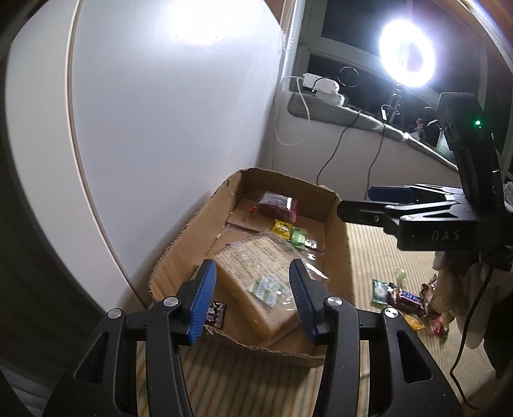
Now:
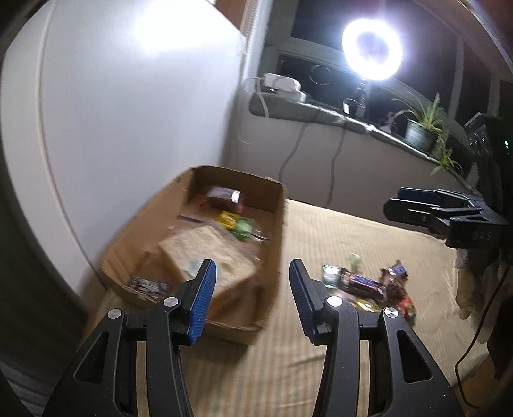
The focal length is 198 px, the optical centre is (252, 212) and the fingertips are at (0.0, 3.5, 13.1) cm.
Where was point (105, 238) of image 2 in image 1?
[146, 250]
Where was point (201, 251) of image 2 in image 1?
[266, 269]
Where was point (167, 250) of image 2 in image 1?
[225, 267]
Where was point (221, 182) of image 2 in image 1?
[271, 187]
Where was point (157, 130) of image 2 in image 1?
[208, 127]
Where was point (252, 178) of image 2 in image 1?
[305, 185]
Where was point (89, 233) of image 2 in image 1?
[128, 245]
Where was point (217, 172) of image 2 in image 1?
[267, 176]
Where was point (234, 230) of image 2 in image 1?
[289, 242]
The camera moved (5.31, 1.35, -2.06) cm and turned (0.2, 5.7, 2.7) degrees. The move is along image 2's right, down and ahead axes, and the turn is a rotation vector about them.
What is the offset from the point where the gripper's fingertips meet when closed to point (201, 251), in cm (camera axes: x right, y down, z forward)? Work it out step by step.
In image 1: (266, 269)
Lens distortion: small
Without the rotation = (266, 269) rotated by (-0.2, -5.7, -2.7) degrees = (249, 269)
Shift in x = 249 - 201 = 48 px
Pixels from centre = 249 - 252 = -3 px
Depth = (focal length * move right - pixels from centre * move ahead) / shift = (198 * 5.31 - (-3) * (-2.06)) / 48 = (1051.38 - 6.18) / 48 = 1045.2 / 48 = 21.8 cm
Right of the camera: about -5.8 cm
Down from the camera: about 4.5 cm
From the fingertips = (right, down, depth) - fingertips = (-5.8, 4.5, 21.8) - (0.0, 3.5, 13.1) = (-5.8, 1.0, 8.7) cm
If I closed now, would that point be between the fingertips? no
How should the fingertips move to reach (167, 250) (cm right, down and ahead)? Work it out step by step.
In image 1: (225, 267)
Lens distortion: too large to triangulate
Estimated depth: about 20.9 cm
Right of the camera: about -9.8 cm
Down from the camera: about 4.4 cm
From the fingertips = (right, down, depth) - fingertips = (-9.8, 4.4, 20.9) - (0.0, 3.5, 13.1) = (-9.8, 0.9, 7.8) cm
If I closed now, would that point be between the fingertips? no
